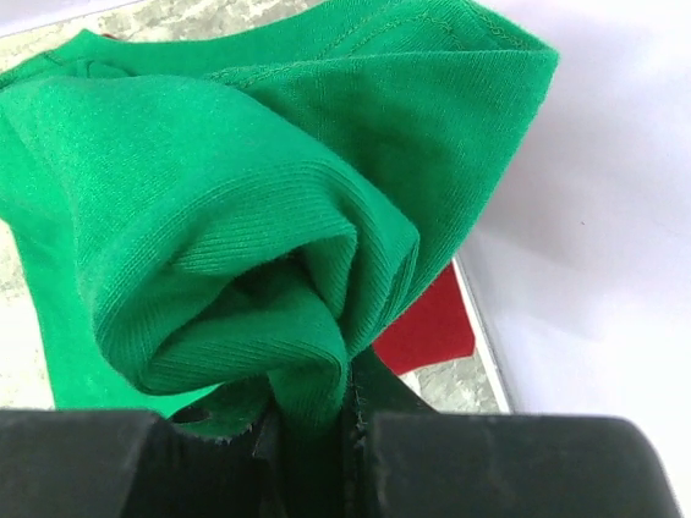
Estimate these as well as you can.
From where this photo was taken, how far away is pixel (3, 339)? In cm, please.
I'd say 27 cm.
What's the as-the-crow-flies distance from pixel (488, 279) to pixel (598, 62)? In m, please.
~0.17 m
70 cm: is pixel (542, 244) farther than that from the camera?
no
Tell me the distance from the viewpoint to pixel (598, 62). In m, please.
About 0.20 m.
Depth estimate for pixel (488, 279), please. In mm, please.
It's about 346 mm away.
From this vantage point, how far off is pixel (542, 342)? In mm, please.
I'd say 315 mm.
